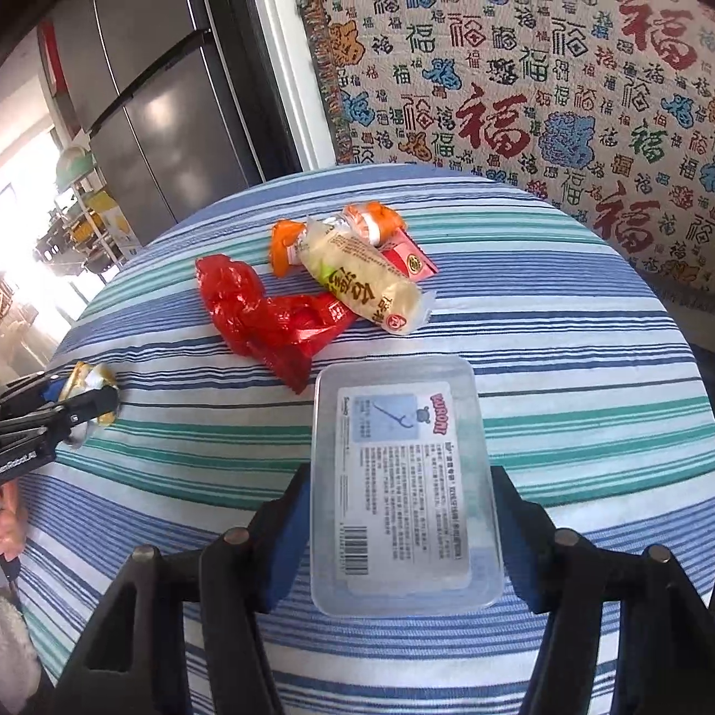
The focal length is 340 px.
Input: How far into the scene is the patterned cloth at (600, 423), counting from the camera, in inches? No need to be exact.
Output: ~6 inches
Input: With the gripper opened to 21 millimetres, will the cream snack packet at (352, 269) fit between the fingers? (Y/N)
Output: N
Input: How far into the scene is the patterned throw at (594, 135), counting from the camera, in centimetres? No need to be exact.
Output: ~35 centimetres
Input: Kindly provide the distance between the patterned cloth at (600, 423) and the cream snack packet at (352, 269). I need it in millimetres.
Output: ~160 millimetres
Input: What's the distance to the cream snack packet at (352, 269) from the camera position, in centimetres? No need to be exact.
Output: ~18 centimetres
